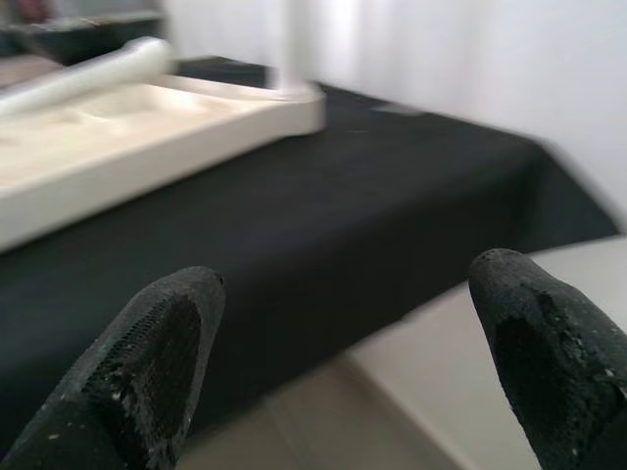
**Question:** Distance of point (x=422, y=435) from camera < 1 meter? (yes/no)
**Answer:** yes

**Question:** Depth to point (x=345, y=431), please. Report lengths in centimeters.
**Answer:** around 85.2 centimeters

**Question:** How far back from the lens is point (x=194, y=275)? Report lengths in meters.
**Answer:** around 0.088 meters

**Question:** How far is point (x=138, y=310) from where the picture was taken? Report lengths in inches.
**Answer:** around 2.8 inches

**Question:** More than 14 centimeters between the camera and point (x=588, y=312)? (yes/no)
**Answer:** no

